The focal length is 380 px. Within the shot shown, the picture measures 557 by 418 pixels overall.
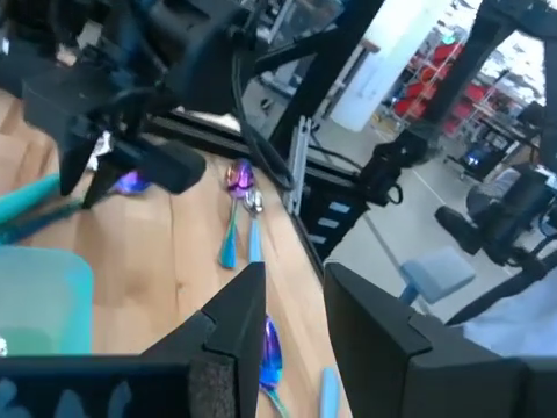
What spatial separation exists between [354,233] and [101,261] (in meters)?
2.21

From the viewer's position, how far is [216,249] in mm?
406

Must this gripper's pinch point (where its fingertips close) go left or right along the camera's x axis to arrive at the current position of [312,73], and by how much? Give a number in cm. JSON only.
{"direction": "right", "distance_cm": 4.3}

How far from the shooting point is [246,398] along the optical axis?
7.0 centimetres

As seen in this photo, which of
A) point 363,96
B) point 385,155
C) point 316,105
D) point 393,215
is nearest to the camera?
point 316,105

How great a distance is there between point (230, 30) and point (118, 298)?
218 mm

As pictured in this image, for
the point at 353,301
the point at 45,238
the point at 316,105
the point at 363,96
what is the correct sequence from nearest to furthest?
1. the point at 353,301
2. the point at 45,238
3. the point at 316,105
4. the point at 363,96

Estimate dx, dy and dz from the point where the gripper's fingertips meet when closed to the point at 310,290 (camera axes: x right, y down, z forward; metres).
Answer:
(0.031, 0.074, 0.322)

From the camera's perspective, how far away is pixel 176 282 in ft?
1.12

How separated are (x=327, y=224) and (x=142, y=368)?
69.9 centimetres

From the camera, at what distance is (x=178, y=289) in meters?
0.34

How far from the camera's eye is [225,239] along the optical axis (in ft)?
1.39

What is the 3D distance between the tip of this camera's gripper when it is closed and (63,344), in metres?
0.22

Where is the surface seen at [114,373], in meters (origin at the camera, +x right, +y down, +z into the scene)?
(-0.015, 0.015, 0.034)

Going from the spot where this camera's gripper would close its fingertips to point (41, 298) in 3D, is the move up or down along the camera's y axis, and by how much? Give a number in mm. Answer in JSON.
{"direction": "down", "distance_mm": 45}

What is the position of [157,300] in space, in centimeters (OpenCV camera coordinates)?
(-10.3, 7.8, 31.4)

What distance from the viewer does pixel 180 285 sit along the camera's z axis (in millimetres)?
341

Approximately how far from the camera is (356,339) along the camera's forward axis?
0.08m

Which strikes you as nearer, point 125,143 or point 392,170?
point 125,143

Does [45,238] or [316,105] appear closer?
[45,238]

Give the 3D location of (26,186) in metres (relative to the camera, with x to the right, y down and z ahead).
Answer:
(-0.223, -0.020, 0.319)

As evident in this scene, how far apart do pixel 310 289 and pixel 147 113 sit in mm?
258

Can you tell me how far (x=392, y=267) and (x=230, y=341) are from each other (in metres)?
2.42

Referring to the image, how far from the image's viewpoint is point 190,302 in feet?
1.09

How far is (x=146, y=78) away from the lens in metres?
0.28

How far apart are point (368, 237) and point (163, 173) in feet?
7.56
